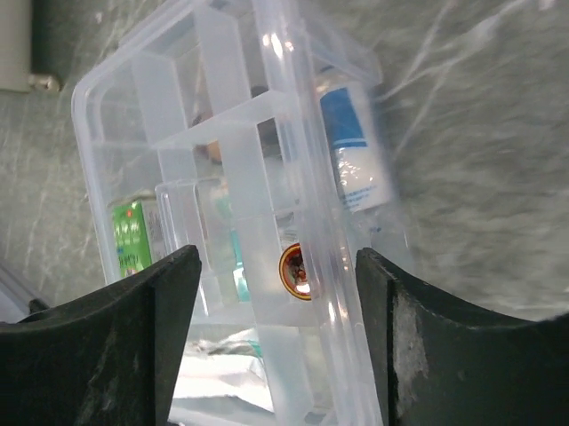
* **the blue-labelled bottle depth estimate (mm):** 190
